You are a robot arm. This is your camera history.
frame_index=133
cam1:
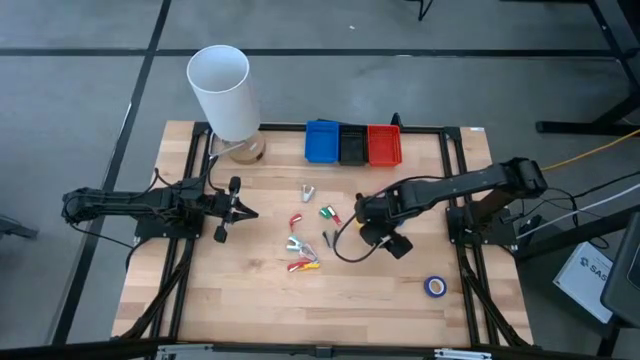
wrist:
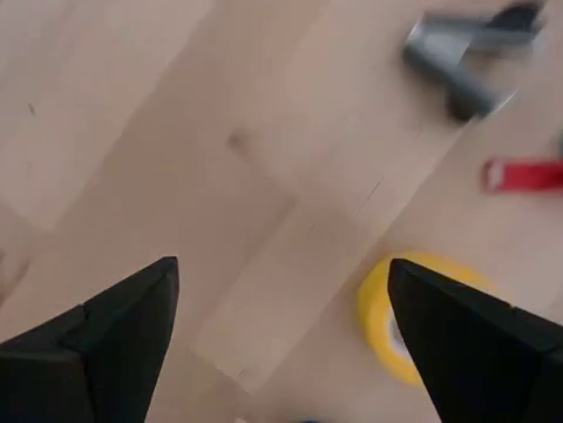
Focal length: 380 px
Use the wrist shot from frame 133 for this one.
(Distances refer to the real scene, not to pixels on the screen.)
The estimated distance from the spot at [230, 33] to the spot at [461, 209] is 0.150m.
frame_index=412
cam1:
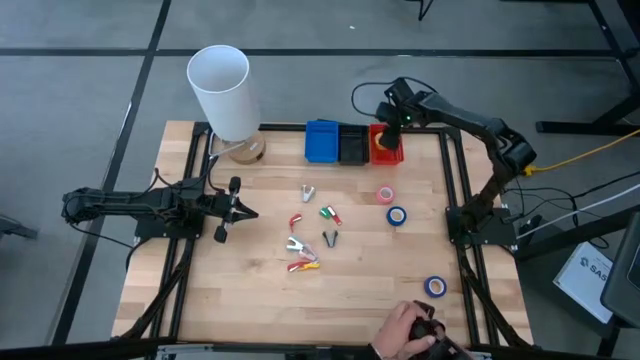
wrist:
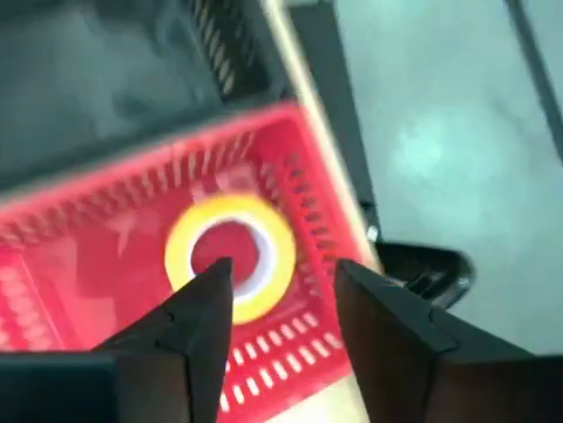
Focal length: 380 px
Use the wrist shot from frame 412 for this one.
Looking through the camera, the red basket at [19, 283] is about 0.162m away.
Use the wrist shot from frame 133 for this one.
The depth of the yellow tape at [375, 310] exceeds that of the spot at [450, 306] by 0.121m.
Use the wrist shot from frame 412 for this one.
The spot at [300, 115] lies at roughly 0.160m from the camera.
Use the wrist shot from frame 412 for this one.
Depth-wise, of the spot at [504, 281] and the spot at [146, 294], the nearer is the spot at [146, 294].
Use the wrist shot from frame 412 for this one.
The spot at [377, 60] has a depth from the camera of 1.131m.
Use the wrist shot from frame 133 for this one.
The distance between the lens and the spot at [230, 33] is 0.193m.
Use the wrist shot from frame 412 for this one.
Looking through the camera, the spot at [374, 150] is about 1.127m away.
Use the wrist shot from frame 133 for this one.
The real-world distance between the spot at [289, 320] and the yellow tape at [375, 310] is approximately 0.046m.
